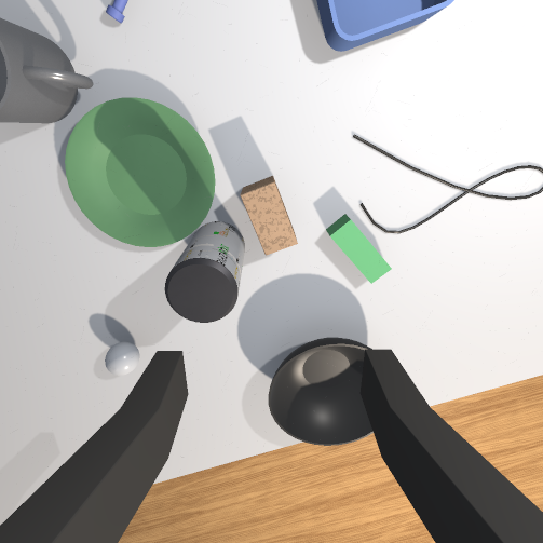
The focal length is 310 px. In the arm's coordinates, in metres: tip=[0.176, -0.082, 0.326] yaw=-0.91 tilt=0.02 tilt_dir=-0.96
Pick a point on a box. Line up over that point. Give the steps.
Box: at (268, 215)
Going straight down, the gripper lands at: (267, 209)
Offset right in the image ~ 0.001 m
Offset up in the image ~ -0.006 m
Image right, in the arm's axes = (cos(yaw), sin(yaw)) = (cos(-0.91), sin(-0.91)) = (0.614, -0.790)
Image up, in the arm's axes = (-sin(yaw), cos(yaw)) = (0.790, 0.614)
Move = offset right * image right + offset up * image up = 0.001 * (0.614, -0.790) + (-0.006) * (0.790, 0.614) = (-0.004, -0.004) m
Goal = tip + move = (0.176, -0.082) + (-0.004, -0.004) = (0.172, -0.086) m
Length of the move = sqrt((-0.004)**2 + (-0.004)**2) = 0.006 m
Lined up to begin with (within 0.02 m)? 0.006 < 0.02, so yes
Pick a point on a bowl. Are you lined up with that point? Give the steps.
Bowl: at (322, 393)
Going straight down, the gripper lands at: (267, 209)
Offset right in the image ~ 0.078 m
Offset up in the image ~ -0.297 m
Image right, in the arm's axes = (cos(yaw), sin(yaw)) = (cos(-0.91), sin(-0.91)) = (0.614, -0.790)
Image up, in the arm's axes = (-sin(yaw), cos(yaw)) = (0.790, 0.614)
Move = offset right * image right + offset up * image up = 0.078 * (0.614, -0.790) + (-0.297) * (0.790, 0.614) = (-0.187, -0.244) m
Goal = tip + move = (0.176, -0.082) + (-0.187, -0.244) = (-0.011, -0.326) m
Length of the move = sqrt((-0.187)**2 + (-0.244)**2) = 0.307 m
Lined up (within 0.02 m)? 0.307 >= 0.02, so no
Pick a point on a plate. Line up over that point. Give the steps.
Plate: at (139, 172)
Going straight down, the gripper lands at: (267, 209)
Offset right in the image ~ -0.145 m
Offset up in the image ~ 0.035 m
Image right, in the arm's axes = (cos(yaw), sin(yaw)) = (cos(-0.91), sin(-0.91)) = (0.614, -0.790)
Image up, in the arm's axes = (-sin(yaw), cos(yaw)) = (0.790, 0.614)
Move = offset right * image right + offset up * image up = -0.145 * (0.614, -0.790) + 0.035 * (0.790, 0.614) = (-0.061, 0.136) m
Goal = tip + move = (0.176, -0.082) + (-0.061, 0.136) = (0.115, 0.054) m
Length of the move = sqrt((-0.061)**2 + 0.136**2) = 0.149 m
Lined up to begin with (within 0.02 m)? 0.149 >= 0.02, so no
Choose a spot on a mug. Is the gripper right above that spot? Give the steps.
Mug: at (22, 76)
Going straight down, the gripper lands at: (267, 209)
Offset right in the image ~ -0.198 m
Offset up in the image ~ 0.123 m
Image right, in the arm's axes = (cos(yaw), sin(yaw)) = (cos(-0.91), sin(-0.91)) = (0.614, -0.790)
Image up, in the arm's axes = (-sin(yaw), cos(yaw)) = (0.790, 0.614)
Move = offset right * image right + offset up * image up = -0.198 * (0.614, -0.790) + 0.123 * (0.790, 0.614) = (-0.024, 0.232) m
Goal = tip + move = (0.176, -0.082) + (-0.024, 0.232) = (0.152, 0.150) m
Length of the move = sqrt((-0.024)**2 + 0.232**2) = 0.233 m
Lined up (within 0.02 m)? 0.233 >= 0.02, so no
